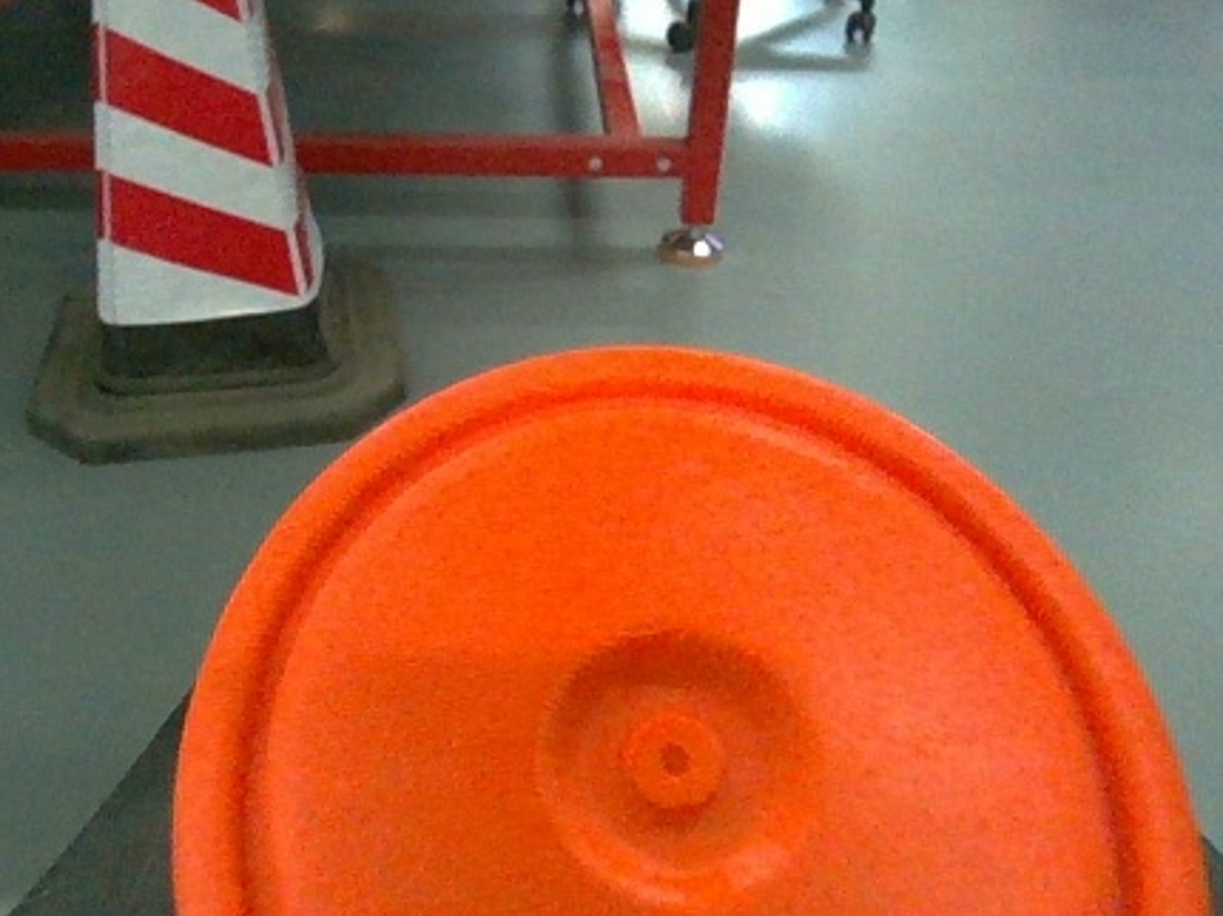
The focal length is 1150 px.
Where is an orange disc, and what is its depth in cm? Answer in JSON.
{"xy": [647, 687], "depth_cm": 6.8}
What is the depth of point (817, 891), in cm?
6.5
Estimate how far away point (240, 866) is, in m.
0.066
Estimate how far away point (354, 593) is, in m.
0.067
